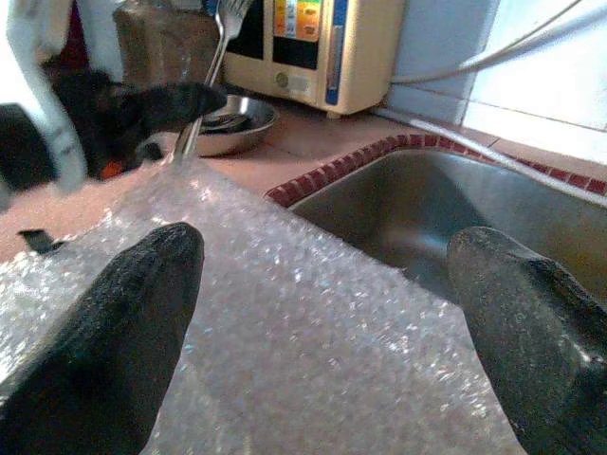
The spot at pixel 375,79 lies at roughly 19 inches from the camera.
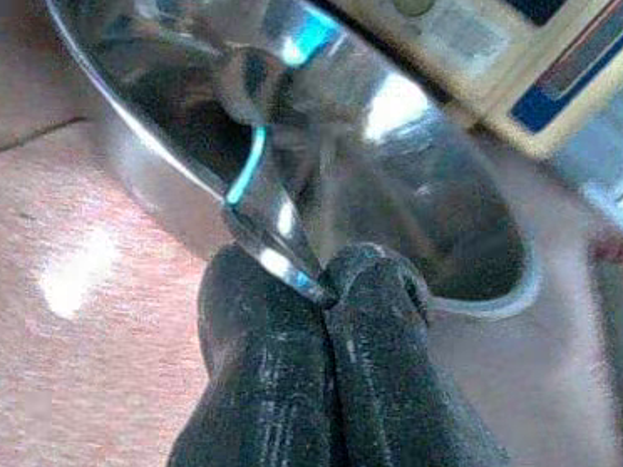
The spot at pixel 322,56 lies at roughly 10 inches from the camera.
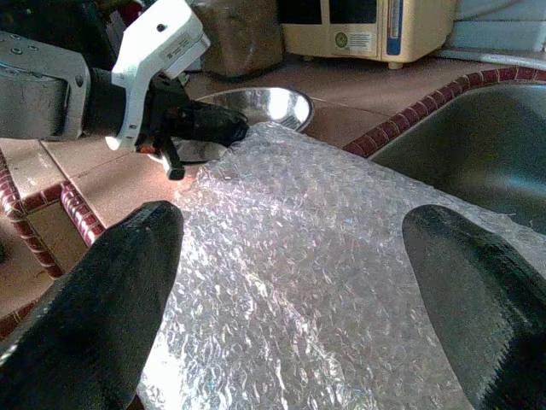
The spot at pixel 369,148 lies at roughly 13 inches from the camera.
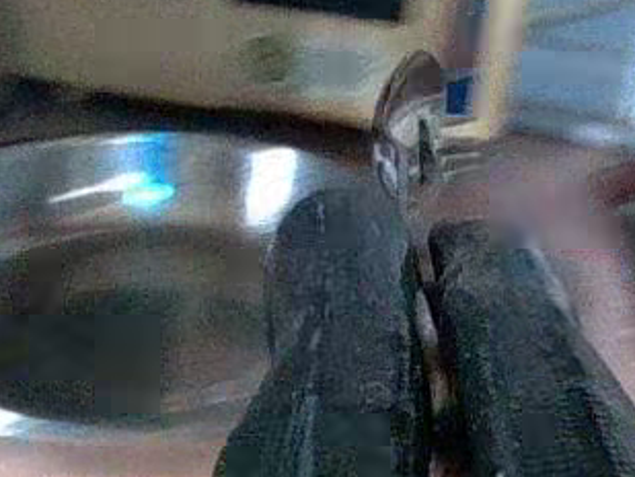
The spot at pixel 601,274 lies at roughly 12 inches from the camera.
